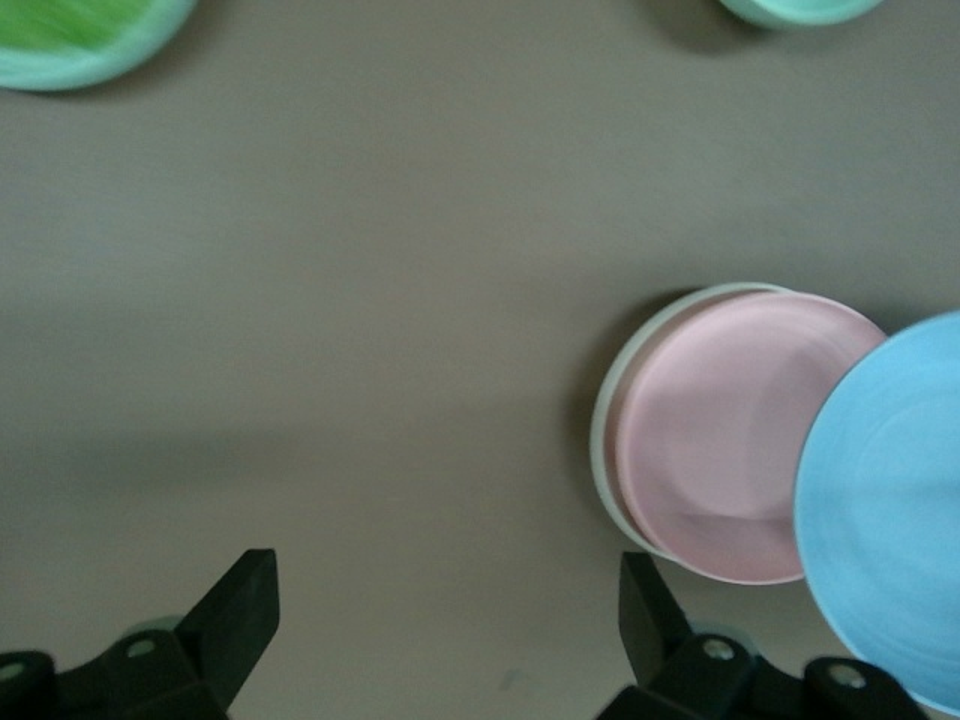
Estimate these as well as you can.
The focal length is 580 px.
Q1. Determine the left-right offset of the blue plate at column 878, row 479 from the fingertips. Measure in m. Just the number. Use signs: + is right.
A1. 0.230

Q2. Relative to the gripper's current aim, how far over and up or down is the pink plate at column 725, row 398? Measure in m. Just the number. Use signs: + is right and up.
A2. [0.162, 0.024]

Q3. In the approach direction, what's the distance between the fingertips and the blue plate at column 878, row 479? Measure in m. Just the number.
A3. 0.157

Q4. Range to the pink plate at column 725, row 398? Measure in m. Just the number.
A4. 0.367

